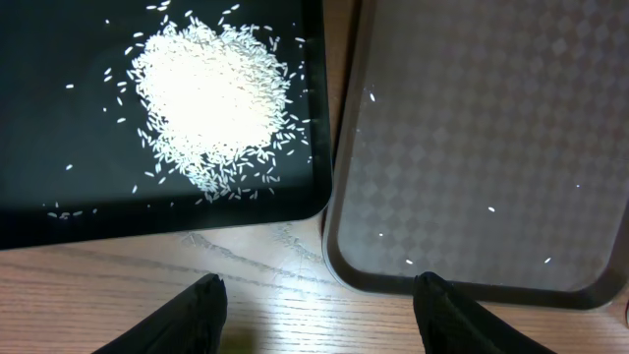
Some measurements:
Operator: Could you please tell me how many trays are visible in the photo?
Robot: There are two trays in view.
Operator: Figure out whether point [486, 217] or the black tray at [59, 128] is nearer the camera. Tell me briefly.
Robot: I'd say the black tray at [59, 128].
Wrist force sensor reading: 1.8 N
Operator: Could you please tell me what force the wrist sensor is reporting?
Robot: 1.8 N
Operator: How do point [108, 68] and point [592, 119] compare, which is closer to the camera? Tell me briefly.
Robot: I'd say point [108, 68].
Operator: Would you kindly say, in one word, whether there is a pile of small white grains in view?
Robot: Yes
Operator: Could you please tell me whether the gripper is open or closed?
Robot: It is open.
